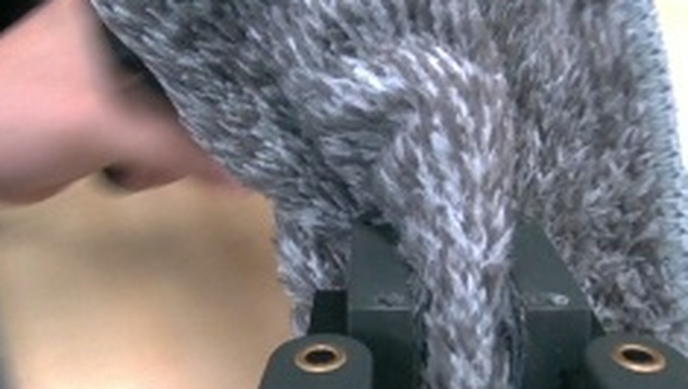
nearer the camera, the point at (127, 206) or the point at (358, 124): point at (358, 124)
distant one of the point at (584, 340), the point at (279, 16): point at (279, 16)
camera-to-point at (466, 334) distance (m): 0.08
the point at (528, 314) range from camera (m): 0.08
the point at (431, 293) distance from viewpoint (m): 0.08
